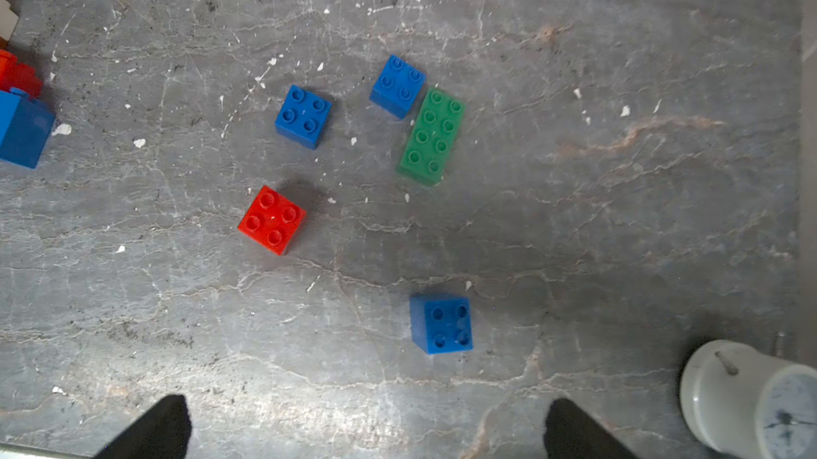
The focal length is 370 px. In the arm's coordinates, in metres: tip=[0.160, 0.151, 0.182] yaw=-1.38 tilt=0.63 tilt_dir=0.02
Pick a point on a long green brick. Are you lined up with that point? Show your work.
Long green brick: at (436, 126)
Spot straight below the gripper: (343, 320)
Gap right in the picture: about 0.067 m
Gap up in the picture: about 0.136 m
Picture right, in the arm's axes = (cos(yaw), sin(yaw)) = (cos(-1.38), sin(-1.38)) = (0.190, -0.982)
Picture up, in the arm's axes = (-sin(yaw), cos(yaw)) = (0.982, 0.190)
Move = gap right * picture right + gap up * picture up = 0.067 * (0.190, -0.982) + 0.136 * (0.982, 0.190) = (0.146, -0.040) m
New position = tip + move = (0.160, 0.151) + (0.146, -0.040) = (0.306, 0.111) m
Distance to move = sqrt(0.146^2 + (-0.040)^2) = 0.151 m
Lined up (within 0.02 m)? 0.151 >= 0.02, so no
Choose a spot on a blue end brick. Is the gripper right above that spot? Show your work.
Blue end brick: at (306, 108)
Spot straight below the gripper: (343, 320)
Gap right in the picture: about -0.032 m
Gap up in the picture: about 0.142 m
Picture right, in the arm's axes = (cos(yaw), sin(yaw)) = (cos(-1.38), sin(-1.38)) = (0.190, -0.982)
Picture up, in the arm's axes = (-sin(yaw), cos(yaw)) = (0.982, 0.190)
Move = gap right * picture right + gap up * picture up = -0.032 * (0.190, -0.982) + 0.142 * (0.982, 0.190) = (0.133, 0.058) m
New position = tip + move = (0.160, 0.151) + (0.133, 0.058) = (0.293, 0.209) m
Distance to move = sqrt(0.133^2 + 0.058^2) = 0.145 m
Lined up (within 0.02 m)? 0.145 >= 0.02, so no
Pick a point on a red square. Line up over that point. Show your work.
Red square: at (273, 217)
Spot straight below the gripper: (343, 320)
Gap right in the picture: about -0.048 m
Gap up in the picture: about 0.065 m
Picture right, in the arm's axes = (cos(yaw), sin(yaw)) = (cos(-1.38), sin(-1.38)) = (0.190, -0.982)
Picture up, in the arm's axes = (-sin(yaw), cos(yaw)) = (0.982, 0.190)
Move = gap right * picture right + gap up * picture up = -0.048 * (0.190, -0.982) + 0.065 * (0.982, 0.190) = (0.055, 0.059) m
New position = tip + move = (0.160, 0.151) + (0.055, 0.059) = (0.215, 0.210) m
Distance to move = sqrt(0.055^2 + 0.059^2) = 0.081 m
Lined up before the move (within 0.02 m)? 0.081 >= 0.02, so no
